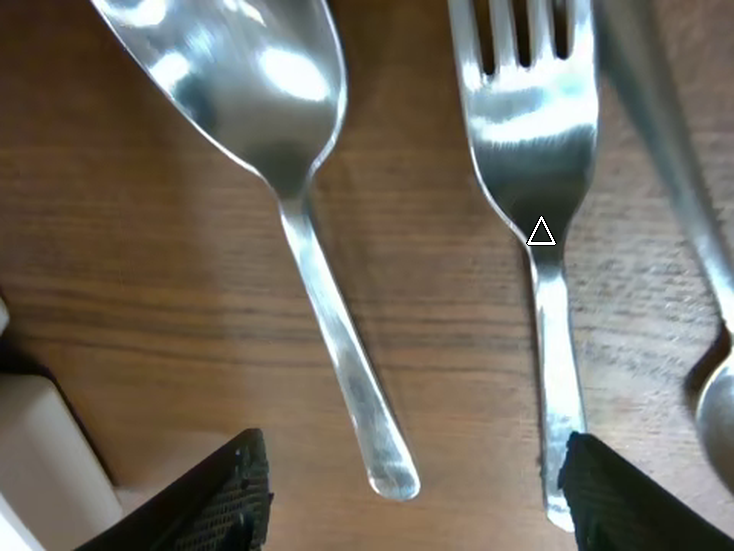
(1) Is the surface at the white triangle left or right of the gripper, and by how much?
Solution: 0.029 m to the right
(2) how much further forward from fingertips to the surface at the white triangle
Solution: approximately 0.036 m
